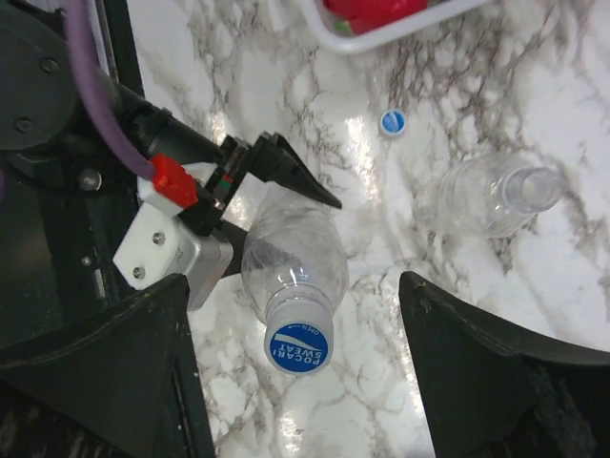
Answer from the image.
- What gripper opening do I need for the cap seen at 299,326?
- 0.028 metres
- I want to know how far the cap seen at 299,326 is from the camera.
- 0.153 metres
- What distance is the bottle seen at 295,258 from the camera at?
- 0.190 metres
